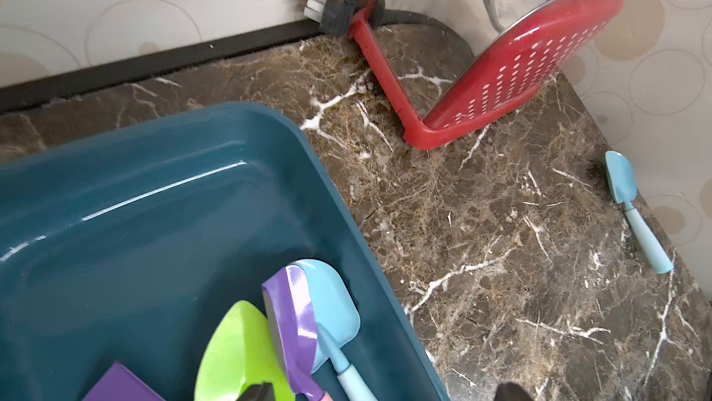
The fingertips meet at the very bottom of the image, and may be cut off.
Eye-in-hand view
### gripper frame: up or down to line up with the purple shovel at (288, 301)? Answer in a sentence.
Move the gripper down.

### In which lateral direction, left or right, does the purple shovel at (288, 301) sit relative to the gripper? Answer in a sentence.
Pretty sure it's left.

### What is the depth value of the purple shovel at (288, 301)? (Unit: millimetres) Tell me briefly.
268 mm, roughly.

